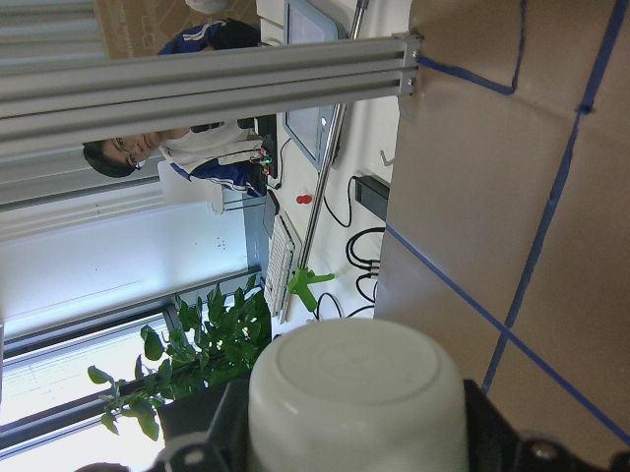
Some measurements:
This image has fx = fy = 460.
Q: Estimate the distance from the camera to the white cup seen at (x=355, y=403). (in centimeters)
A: 10.4 cm
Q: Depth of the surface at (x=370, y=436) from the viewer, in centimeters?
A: 10.1 cm
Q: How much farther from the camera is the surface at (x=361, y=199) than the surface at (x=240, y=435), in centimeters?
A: 69.7 cm
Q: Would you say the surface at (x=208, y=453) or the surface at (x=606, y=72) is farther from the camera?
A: the surface at (x=606, y=72)
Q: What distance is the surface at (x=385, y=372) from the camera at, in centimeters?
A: 11.5 cm
